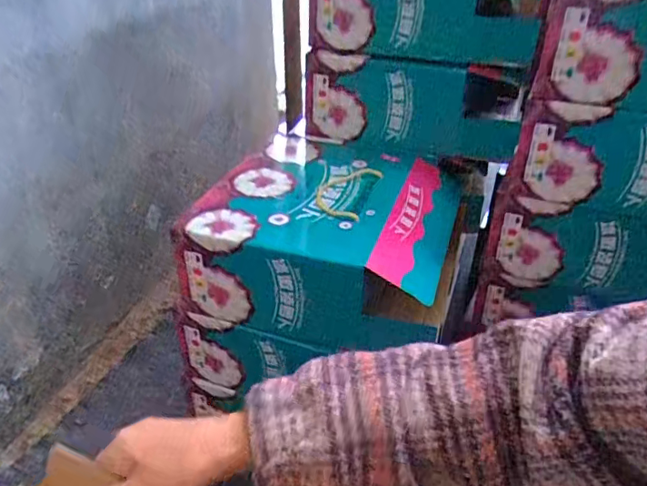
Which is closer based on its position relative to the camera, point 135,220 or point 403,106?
point 403,106

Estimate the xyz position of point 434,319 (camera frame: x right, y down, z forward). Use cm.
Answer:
(13.5, 9.3, 64.4)

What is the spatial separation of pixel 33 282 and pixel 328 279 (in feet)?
1.787

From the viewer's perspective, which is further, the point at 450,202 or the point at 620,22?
the point at 450,202

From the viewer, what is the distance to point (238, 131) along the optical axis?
141.0 centimetres

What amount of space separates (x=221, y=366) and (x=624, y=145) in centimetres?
63.0

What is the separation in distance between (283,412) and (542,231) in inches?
22.79

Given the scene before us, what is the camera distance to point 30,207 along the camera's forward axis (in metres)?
0.846

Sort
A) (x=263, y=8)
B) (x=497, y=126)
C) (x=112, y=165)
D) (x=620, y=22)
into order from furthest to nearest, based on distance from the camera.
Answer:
1. (x=263, y=8)
2. (x=112, y=165)
3. (x=497, y=126)
4. (x=620, y=22)

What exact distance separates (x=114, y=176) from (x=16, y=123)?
25.6 cm

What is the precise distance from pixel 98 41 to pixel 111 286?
18.13 inches

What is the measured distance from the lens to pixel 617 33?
1.981ft

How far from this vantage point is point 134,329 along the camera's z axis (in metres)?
1.128

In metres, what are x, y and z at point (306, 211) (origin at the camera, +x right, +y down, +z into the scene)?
(-0.023, -0.043, 0.731)

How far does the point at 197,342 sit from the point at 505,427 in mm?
553

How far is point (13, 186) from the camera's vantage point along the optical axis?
0.809 meters

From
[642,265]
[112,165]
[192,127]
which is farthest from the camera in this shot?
[192,127]

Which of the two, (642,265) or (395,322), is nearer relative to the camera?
(395,322)

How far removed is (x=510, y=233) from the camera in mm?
821

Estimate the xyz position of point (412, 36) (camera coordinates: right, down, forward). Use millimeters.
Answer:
(131, -305, 787)

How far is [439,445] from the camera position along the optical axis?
0.337 m

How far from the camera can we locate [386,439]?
1.075 feet

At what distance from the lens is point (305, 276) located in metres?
0.651
